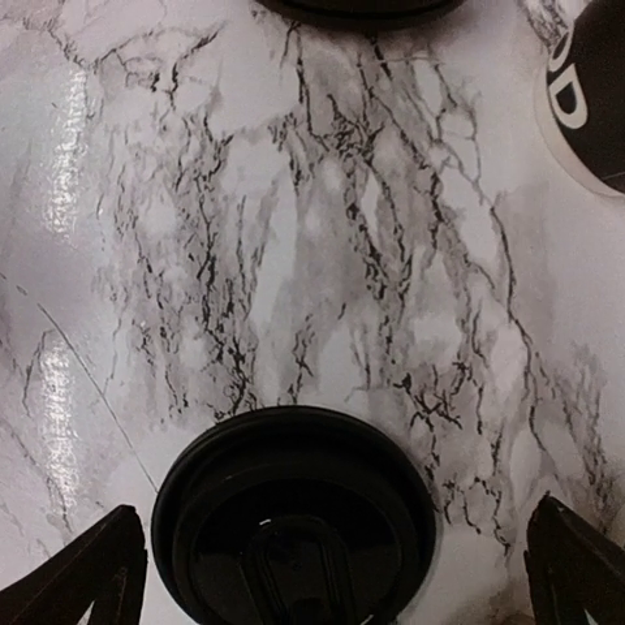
After mirroring the image top-to-bottom, is the marble on the right or left side?
A: right B: left
=> B: left
In a y-up frame laid over the photo, is the y component of the offset vector from the marble toward the black lid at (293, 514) positive or negative?
A: positive B: negative
=> B: negative
